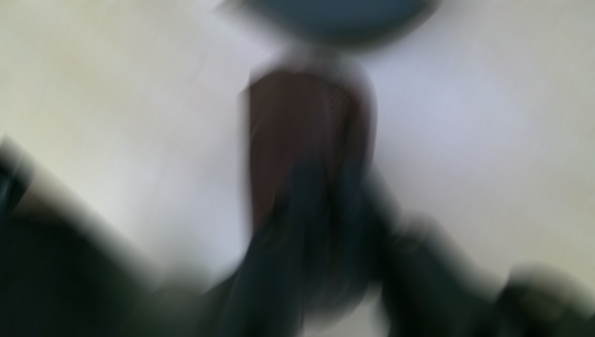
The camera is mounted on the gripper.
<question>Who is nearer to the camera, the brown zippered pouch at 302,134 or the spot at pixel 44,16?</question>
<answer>The brown zippered pouch at 302,134</answer>
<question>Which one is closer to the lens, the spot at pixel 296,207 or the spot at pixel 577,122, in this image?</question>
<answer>The spot at pixel 296,207</answer>
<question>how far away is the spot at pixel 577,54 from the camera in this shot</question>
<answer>16.4 cm</answer>
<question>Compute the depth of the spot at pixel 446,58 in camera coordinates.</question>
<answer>17.7 cm</answer>
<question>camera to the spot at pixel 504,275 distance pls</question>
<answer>18.3 cm</answer>
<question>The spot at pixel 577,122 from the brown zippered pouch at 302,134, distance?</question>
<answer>16.3 cm</answer>
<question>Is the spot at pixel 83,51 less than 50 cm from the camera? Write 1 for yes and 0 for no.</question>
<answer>1</answer>
